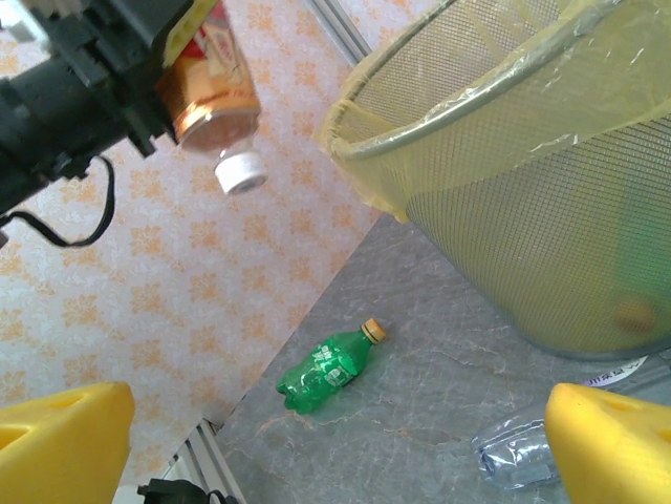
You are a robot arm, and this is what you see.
Q1. As the camera sees it, on which side, right or left, is the green bottle seen at (327, 370) free to be touched without a sideways swipe also catching the held bottle seen at (216, 100)?
A1. right

Q2. Say someone nudges the held bottle seen at (216, 100) straight away from the middle of the picture. Would it slide left or right?
A2. left

Q3. Suppose a sound pulse were emitted from the camera. Which would it hit sooner, the held bottle seen at (216, 100) or the green bottle seen at (327, 370)?
A3. the held bottle

Q4. If you scatter-plot the objects' pixel coordinates on matplotlib's default y-up axes without inverting them, which of the green bottle seen at (327, 370) or the held bottle seen at (216, 100) is plotted higher?
A4. the green bottle

